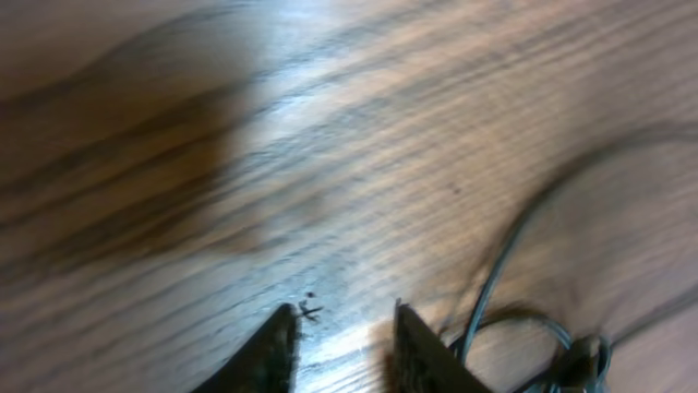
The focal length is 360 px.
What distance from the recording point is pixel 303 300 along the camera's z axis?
12.3 centimetres

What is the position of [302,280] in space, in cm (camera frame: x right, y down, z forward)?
(-1.6, 2.8, 12.0)

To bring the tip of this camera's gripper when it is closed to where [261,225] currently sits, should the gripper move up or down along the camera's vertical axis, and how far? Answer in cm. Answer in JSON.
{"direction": "up", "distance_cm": 2.5}

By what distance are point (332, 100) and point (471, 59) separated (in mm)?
51

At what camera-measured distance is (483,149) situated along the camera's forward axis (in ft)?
0.429

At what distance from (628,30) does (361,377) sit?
17.5 cm

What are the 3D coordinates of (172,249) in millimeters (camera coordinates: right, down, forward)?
(-51, 15, 102)

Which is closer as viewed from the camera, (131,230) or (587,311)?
(131,230)

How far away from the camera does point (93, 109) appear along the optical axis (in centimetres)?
8.5

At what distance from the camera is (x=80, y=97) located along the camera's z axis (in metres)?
0.083

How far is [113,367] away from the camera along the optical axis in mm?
105

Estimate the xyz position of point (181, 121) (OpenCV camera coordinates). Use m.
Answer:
(-0.044, -0.020, 0.093)

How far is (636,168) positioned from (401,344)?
158mm

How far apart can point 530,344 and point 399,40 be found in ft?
0.531

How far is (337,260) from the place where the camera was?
12.2 cm

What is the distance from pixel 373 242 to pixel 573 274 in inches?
4.56

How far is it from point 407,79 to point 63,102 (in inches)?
3.61

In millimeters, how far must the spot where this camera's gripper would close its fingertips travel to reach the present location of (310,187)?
42

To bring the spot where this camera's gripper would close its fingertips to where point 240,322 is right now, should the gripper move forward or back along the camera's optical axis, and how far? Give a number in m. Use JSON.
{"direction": "forward", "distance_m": 0.021}

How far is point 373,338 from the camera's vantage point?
14.0 centimetres

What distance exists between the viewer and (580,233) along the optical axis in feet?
0.548

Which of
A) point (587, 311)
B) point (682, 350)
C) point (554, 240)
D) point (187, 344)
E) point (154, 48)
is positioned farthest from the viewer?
point (682, 350)

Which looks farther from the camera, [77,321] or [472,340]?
[472,340]

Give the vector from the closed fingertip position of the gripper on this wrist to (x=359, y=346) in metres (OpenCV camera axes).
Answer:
(0.005, 0.025, 0.043)

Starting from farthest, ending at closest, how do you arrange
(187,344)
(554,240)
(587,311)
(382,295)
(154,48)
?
(587,311) > (554,240) > (382,295) > (187,344) > (154,48)

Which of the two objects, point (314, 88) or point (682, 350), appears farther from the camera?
point (682, 350)

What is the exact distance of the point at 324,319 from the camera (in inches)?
5.04
